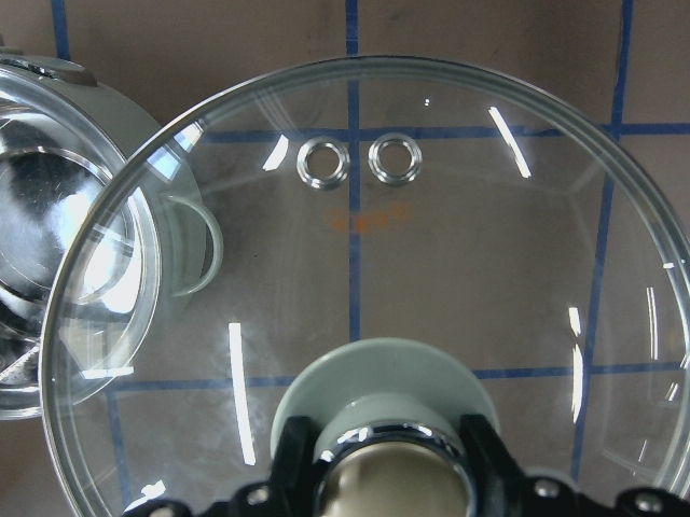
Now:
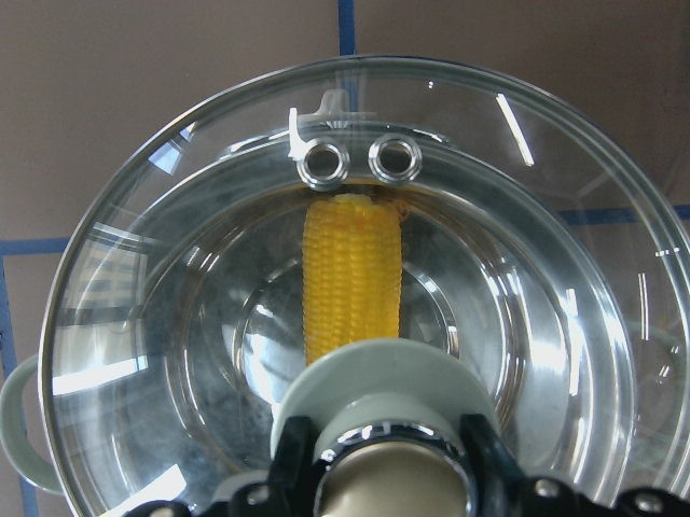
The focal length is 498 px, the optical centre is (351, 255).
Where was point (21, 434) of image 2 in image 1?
out of view
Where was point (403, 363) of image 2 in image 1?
moved
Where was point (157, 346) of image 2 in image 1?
out of view
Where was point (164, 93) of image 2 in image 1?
out of view
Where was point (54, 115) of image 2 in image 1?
out of view
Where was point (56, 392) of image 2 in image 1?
out of view
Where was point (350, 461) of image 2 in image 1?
moved
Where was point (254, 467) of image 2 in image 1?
out of view
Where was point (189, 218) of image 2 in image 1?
out of view
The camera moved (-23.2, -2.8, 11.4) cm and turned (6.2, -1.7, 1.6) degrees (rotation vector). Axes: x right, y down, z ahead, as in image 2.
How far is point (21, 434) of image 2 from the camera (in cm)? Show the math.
Same point in image 1: out of view, so can't triangulate
Estimated depth ≈ 22.3 cm
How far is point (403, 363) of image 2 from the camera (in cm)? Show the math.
Same point in image 1: it moved, so can't triangulate
Estimated depth ≈ 15.2 cm
